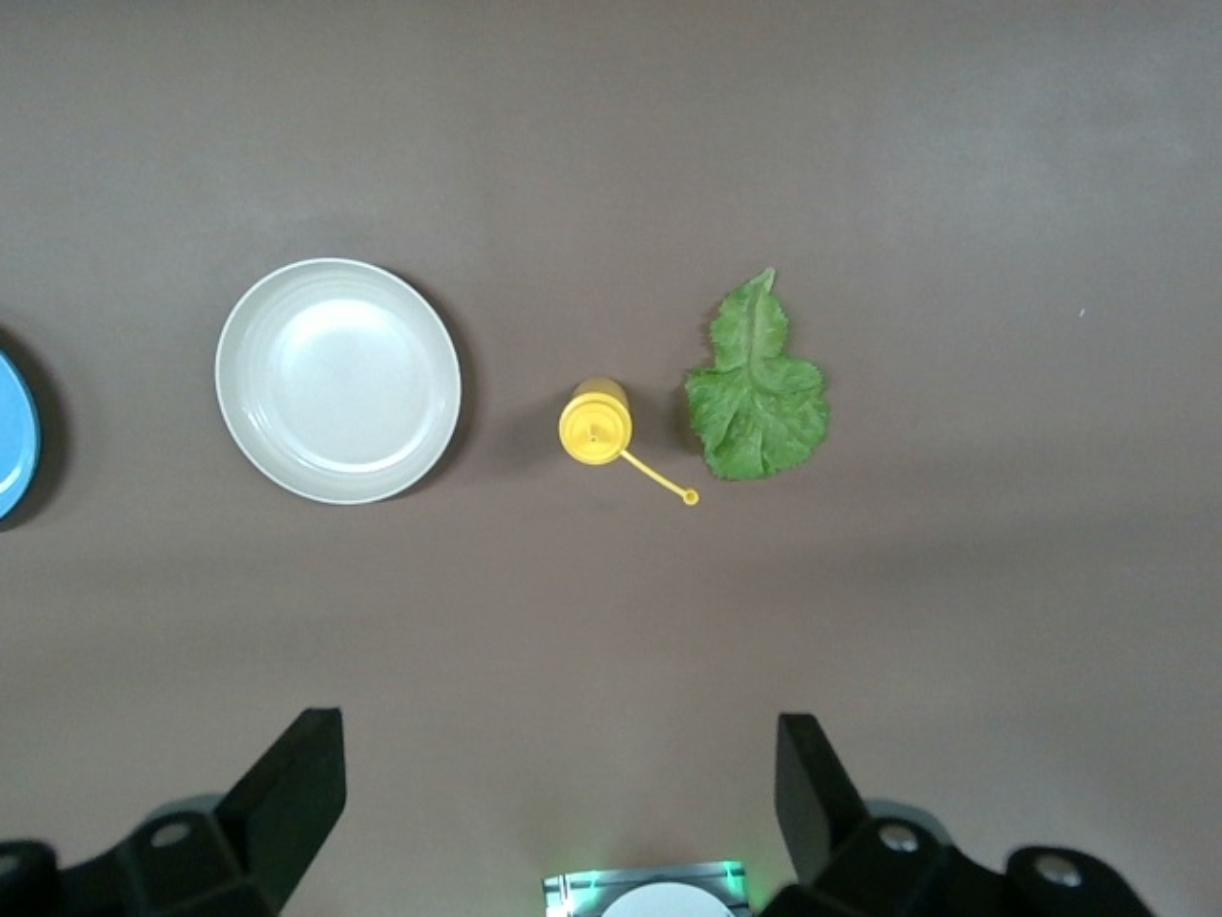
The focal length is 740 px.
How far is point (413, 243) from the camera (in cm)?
59.5
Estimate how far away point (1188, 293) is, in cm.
60.3
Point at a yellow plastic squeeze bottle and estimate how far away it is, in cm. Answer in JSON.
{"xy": [596, 421], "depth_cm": 47.1}
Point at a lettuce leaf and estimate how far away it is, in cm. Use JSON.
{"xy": [757, 402], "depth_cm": 60.8}
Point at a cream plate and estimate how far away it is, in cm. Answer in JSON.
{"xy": [337, 362], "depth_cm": 60.8}
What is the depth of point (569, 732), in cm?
68.5
